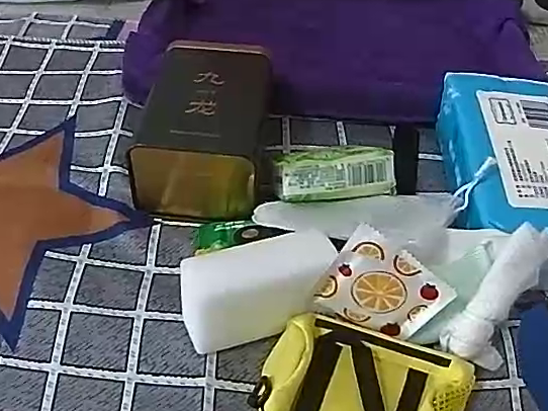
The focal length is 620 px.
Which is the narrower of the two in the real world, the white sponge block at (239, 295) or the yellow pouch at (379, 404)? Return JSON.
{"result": "white sponge block"}
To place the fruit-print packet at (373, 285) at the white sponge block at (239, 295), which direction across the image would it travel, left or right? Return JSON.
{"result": "left"}
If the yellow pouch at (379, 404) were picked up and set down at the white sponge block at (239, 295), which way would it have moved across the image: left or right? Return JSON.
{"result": "left"}
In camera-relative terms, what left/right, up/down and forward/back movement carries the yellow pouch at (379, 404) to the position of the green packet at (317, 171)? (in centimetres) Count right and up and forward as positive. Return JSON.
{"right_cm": -2.4, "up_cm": 11.1, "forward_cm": 9.7}
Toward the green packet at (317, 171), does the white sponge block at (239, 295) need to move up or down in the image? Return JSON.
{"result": "up"}
